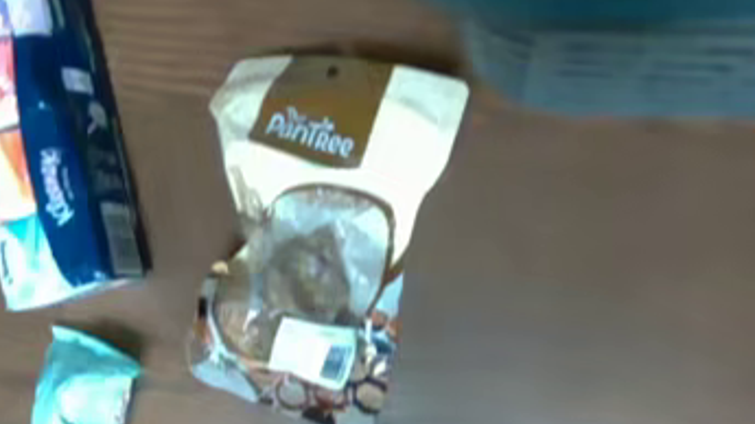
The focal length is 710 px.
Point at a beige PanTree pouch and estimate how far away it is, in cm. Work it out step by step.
Position in the image: (340, 125)
Edge pixels: (258, 401), (350, 59)
Size in the image = sqrt((350 - 258)**2 + (401 - 59)**2) = 354 px
Actual size ~ 21.0 cm
Depth = focal length * actual size / size in the image = 710 * 21.0 / 354 = 42.1 cm
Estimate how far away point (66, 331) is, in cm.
46.7
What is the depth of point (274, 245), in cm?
42.3
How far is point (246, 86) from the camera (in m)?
0.428
